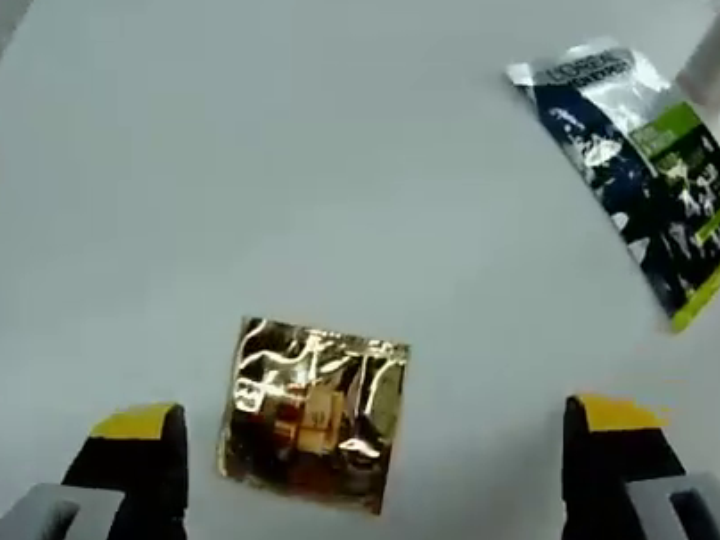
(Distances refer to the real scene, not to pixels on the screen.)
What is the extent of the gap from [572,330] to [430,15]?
0.767 feet

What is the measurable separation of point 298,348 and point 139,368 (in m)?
0.089

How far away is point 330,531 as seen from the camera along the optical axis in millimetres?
138

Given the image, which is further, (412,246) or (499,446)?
(412,246)

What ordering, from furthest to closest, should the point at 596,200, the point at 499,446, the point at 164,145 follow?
1. the point at 164,145
2. the point at 596,200
3. the point at 499,446

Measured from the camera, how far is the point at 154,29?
26.5 cm

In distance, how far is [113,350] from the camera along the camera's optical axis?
174 millimetres

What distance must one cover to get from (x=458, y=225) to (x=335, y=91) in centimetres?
11.1

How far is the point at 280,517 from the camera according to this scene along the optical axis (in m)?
0.142

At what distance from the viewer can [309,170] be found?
0.633 ft

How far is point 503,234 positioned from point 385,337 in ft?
0.242

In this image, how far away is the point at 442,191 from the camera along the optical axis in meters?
0.181

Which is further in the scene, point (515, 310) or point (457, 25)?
point (457, 25)

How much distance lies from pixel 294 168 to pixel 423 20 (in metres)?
0.152

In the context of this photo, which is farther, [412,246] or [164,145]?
[164,145]

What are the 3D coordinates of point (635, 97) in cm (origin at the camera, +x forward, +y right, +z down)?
(18.8, 19.1, -11.3)

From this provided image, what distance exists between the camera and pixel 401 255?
0.174 meters

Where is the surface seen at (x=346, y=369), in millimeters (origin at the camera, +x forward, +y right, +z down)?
(160, -6, 43)

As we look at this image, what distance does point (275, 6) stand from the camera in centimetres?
24.9

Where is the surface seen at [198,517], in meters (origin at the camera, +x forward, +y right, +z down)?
(0.144, -0.078, 0.124)

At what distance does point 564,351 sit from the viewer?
0.497ft

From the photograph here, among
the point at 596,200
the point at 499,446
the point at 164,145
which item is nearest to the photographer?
the point at 499,446

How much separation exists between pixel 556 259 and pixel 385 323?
0.287 ft
